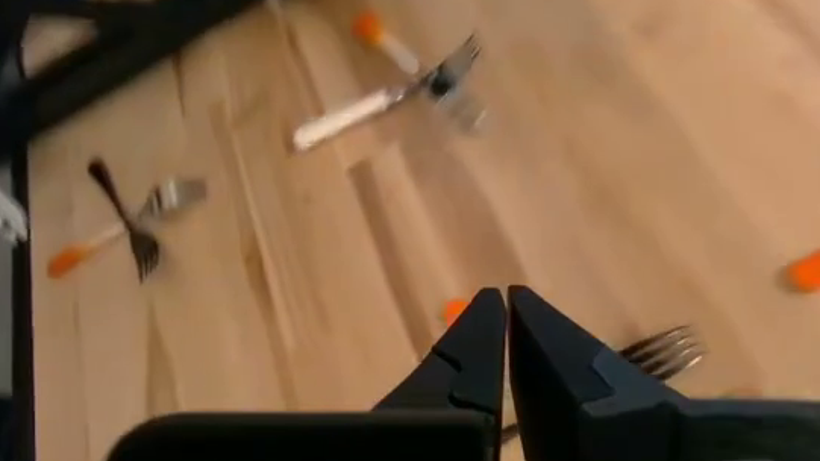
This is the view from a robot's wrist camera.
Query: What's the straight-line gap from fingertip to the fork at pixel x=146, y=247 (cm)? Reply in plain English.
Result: Estimated at 40.7cm.
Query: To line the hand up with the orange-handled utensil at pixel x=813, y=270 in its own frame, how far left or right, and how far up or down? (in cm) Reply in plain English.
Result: You'd move 18.6cm right and 6.2cm down.
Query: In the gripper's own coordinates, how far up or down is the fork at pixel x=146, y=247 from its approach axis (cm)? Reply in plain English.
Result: It's 10.7cm down in the gripper's frame.
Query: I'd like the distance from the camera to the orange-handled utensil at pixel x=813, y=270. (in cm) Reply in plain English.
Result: Looks like 26.9cm.
